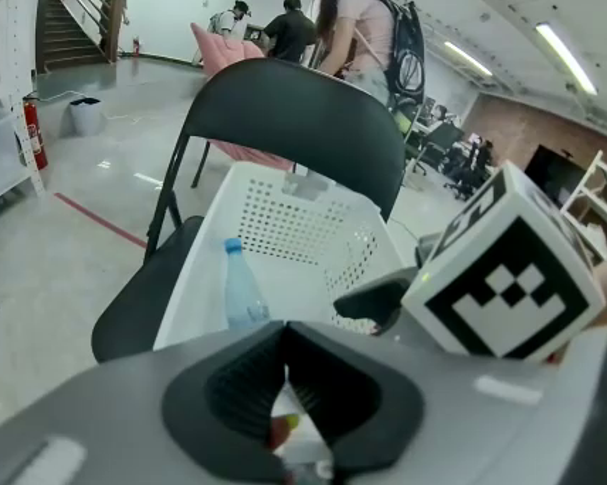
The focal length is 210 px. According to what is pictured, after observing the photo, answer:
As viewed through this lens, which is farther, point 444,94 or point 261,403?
point 444,94

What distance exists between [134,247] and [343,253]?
2.874 ft

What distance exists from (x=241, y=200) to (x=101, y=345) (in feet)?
1.107

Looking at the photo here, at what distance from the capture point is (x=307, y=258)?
474 mm

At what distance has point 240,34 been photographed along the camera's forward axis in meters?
2.522

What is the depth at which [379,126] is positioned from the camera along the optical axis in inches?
14.11

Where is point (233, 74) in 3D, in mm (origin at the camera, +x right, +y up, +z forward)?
(-126, 310, 309)

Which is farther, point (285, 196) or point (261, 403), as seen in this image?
point (285, 196)

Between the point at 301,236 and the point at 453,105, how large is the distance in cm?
623.1

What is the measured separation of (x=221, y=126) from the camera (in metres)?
0.342

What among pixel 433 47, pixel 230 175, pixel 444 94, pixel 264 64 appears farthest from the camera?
pixel 444 94

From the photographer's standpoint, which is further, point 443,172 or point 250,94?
point 443,172

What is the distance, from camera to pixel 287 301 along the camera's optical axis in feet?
1.372

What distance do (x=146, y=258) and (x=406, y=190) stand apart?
273.3cm

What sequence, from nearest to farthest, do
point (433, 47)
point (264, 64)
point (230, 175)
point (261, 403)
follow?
point (261, 403), point (230, 175), point (264, 64), point (433, 47)

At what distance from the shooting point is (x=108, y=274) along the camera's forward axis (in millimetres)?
648

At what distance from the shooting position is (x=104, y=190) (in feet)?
2.816

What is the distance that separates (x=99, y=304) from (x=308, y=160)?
864 millimetres

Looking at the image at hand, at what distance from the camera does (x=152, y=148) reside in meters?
1.246

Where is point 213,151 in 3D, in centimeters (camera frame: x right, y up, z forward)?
(-71.1, 72.0, 149.8)

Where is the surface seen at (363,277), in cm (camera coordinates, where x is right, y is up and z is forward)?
(9.9, -5.8, 34.9)

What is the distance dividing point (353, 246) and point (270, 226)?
0.532 ft

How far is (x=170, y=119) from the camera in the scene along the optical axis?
63.70 inches
